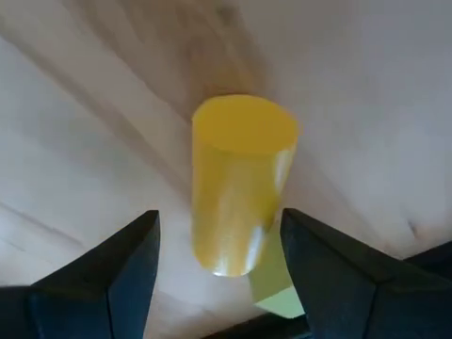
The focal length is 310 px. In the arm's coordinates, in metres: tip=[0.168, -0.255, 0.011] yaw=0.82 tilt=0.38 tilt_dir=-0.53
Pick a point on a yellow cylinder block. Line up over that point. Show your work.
Yellow cylinder block: pixel (240, 188)
Spot straight below the gripper: (221, 225)
Gap right in the image ≈ 0.003 m
Gap up in the image ≈ 0.027 m
Image right, in the arm's axes = (cos(yaw), sin(yaw)) = (cos(0.82), sin(0.82)) = (0.682, 0.731)
Image up, in the arm's axes = (-sin(yaw), cos(yaw)) = (-0.731, 0.682)
Move = gap right · image right + gap up · image up = 0.003 · (0.682, 0.731) + 0.027 · (-0.731, 0.682) = (-0.018, 0.021) m
Goal = tip + move = (0.168, -0.255) + (-0.018, 0.021) = (0.150, -0.234) m
Length of the move = √((-0.018)² + 0.021²) = 0.028 m
Lined up before moving (within 0.02 m)? 0.028 ≥ 0.02, so no
